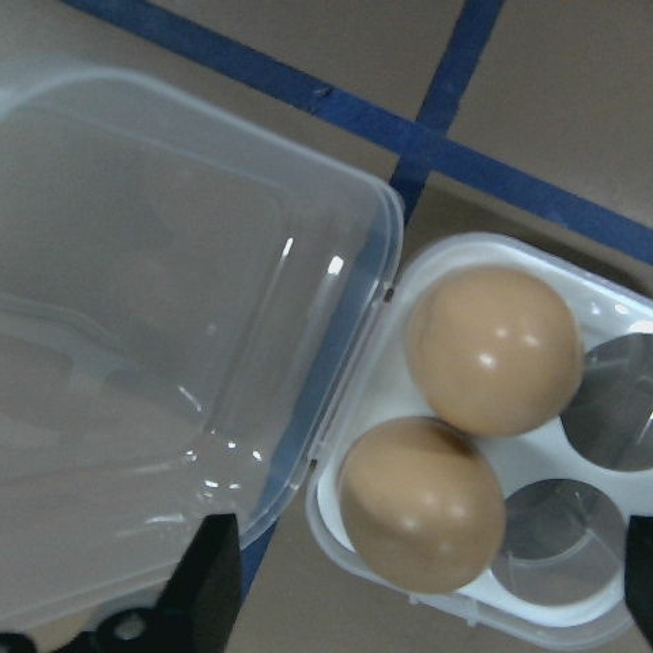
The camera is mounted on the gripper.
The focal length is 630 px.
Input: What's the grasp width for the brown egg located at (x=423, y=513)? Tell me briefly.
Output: The width of the brown egg located at (x=423, y=513) is 4.4 centimeters.
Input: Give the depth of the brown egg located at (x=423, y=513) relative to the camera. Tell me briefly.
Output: The range from the camera to the brown egg located at (x=423, y=513) is 14.6 centimeters.
